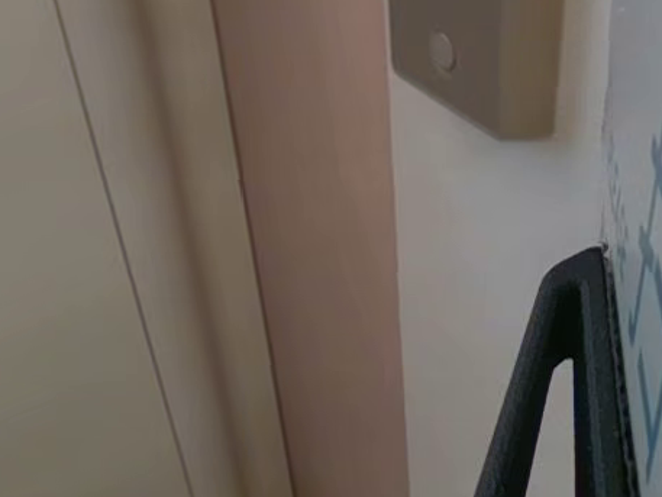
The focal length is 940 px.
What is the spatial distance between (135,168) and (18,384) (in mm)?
188

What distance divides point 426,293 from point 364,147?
136 mm

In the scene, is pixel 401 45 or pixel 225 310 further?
pixel 225 310

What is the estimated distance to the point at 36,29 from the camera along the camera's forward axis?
2.154 ft

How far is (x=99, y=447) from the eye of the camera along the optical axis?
82.0 centimetres

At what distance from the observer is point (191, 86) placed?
74.9 centimetres

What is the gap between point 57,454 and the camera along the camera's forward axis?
80.4 cm

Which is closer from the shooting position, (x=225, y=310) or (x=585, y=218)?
(x=585, y=218)

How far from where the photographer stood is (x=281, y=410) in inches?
37.77

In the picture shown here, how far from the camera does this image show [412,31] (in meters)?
0.354

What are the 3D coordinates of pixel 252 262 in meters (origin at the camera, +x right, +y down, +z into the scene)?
(-0.064, 0.014, 0.852)

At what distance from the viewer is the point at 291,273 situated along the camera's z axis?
0.773 m

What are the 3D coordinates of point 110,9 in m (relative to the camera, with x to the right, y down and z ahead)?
(-0.139, -0.156, 0.675)

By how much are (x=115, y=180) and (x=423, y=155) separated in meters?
0.363

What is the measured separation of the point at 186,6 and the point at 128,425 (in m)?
0.345

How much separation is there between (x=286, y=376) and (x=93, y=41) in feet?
1.176

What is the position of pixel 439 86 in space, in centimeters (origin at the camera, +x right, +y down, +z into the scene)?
(4.1, -5.9, 34.7)

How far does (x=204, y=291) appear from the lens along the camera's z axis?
2.699ft

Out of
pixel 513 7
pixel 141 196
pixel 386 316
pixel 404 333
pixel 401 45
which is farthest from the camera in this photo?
pixel 141 196

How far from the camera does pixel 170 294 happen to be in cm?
79.0

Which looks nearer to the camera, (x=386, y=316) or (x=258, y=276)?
(x=386, y=316)

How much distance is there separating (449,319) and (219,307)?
423mm

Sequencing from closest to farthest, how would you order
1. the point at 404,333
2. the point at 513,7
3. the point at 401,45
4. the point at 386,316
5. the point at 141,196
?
the point at 513,7, the point at 401,45, the point at 404,333, the point at 386,316, the point at 141,196
